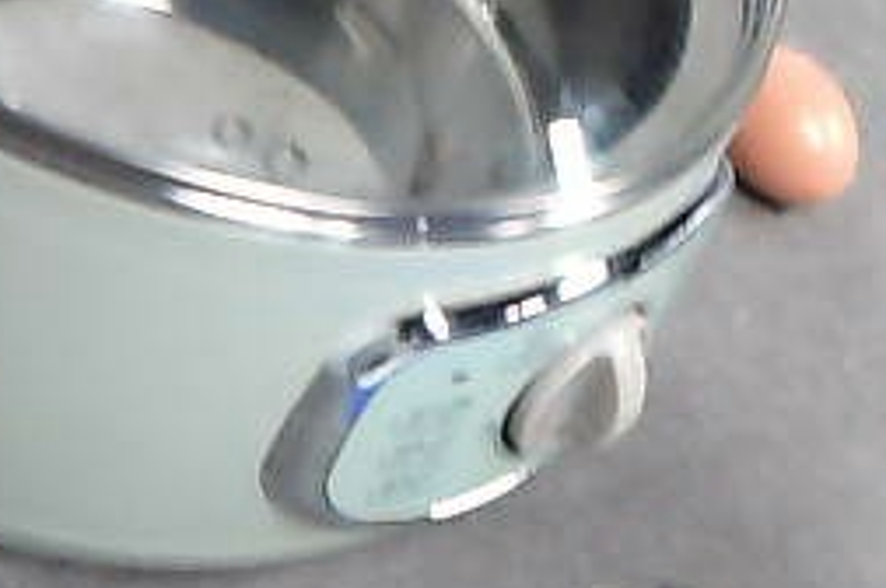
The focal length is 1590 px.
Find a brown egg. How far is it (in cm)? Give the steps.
Location: (796, 152)
Endpoints: (773, 201), (832, 78)
Span in the image = √((832 - 773)² + (201 - 78)²) = 136 px
Actual span ≈ 4.7 cm
Depth = focal length × actual span / span in the image = 1590 × 4.7 / 136 = 54.9 cm
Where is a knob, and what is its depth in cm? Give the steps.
Location: (586, 400)
Endpoints: (508, 444), (646, 361)
Span in the image = √((646 - 508)² + (444 - 361)²) = 161 px
Actual span ≈ 3.4 cm
Depth = focal length × actual span / span in the image = 1590 × 3.4 / 161 = 33.6 cm
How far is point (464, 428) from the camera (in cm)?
32.3
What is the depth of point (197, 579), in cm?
36.8
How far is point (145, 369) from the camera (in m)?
0.28
